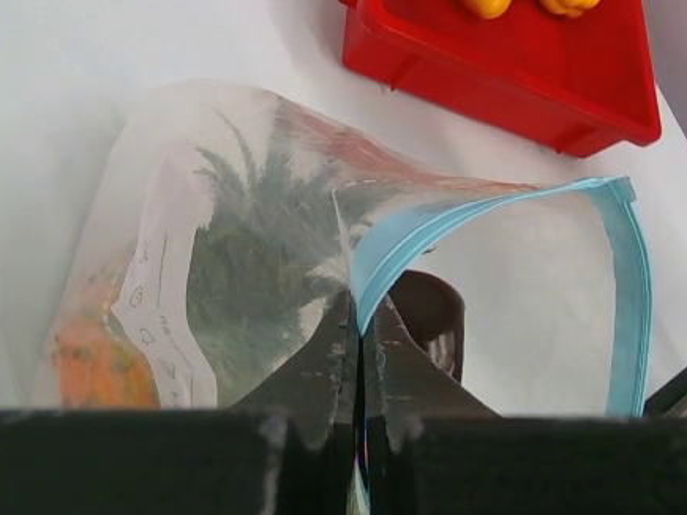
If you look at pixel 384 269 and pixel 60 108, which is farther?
pixel 60 108

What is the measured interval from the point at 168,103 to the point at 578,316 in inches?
14.47

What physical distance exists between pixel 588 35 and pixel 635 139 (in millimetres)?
158

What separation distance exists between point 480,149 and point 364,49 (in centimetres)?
13.7

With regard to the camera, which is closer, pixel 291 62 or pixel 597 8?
pixel 291 62

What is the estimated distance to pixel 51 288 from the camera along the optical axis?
355mm

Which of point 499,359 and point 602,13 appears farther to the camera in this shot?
point 602,13

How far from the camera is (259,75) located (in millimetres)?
456

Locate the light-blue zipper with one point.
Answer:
(630, 299)

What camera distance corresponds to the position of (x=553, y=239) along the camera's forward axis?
1.754 ft

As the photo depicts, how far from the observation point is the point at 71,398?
312mm

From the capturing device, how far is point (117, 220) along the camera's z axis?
1.163ft

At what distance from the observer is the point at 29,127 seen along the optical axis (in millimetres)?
376

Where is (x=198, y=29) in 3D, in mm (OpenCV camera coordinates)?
(-106, -166, 446)

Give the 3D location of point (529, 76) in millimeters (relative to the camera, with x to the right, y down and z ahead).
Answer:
(147, -142, 473)

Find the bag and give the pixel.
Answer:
(213, 204)

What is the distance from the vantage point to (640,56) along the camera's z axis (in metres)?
0.549

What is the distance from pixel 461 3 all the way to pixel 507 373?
0.347 metres

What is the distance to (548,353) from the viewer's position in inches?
19.43
